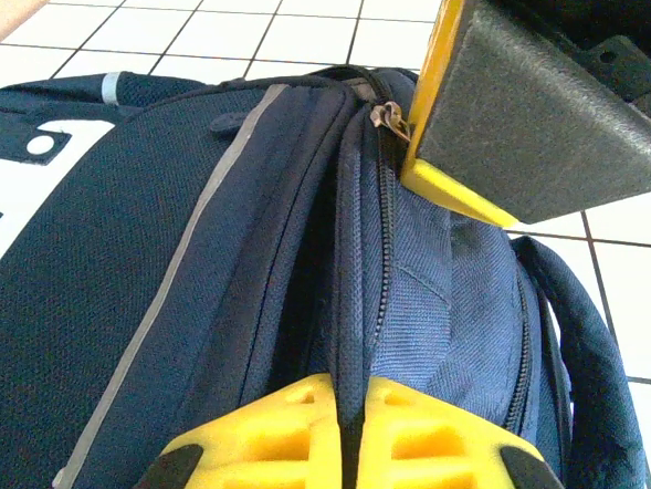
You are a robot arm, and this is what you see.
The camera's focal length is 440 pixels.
**Question:** If I'm looking through this camera, how far away is pixel (407, 370) in inches?
**Answer:** 4.5in or so.

**Question:** If I'm looking through this camera, how far away is pixel (357, 31) in inches?
**Answer:** 19.2in or so.

**Question:** If I'm looking through this camera, how far away is pixel (186, 28) in inches?
**Answer:** 19.9in or so.

**Question:** If I'm looking through this camera, how far away is pixel (563, 190) in inches?
**Answer:** 3.9in or so.

**Question:** If I'm looking through this camera, how far away is pixel (638, 373) in inches?
**Answer:** 9.7in or so.

**Question:** If I'm looking through this camera, how far away is pixel (375, 267) in inches?
**Answer:** 4.3in or so.

**Question:** So is pixel (588, 232) further from the camera than 30in, would you say?
**Answer:** no

**Question:** How distant is pixel (186, 28) from pixel (588, 232) in inches?
**Answer:** I get 18.5in.

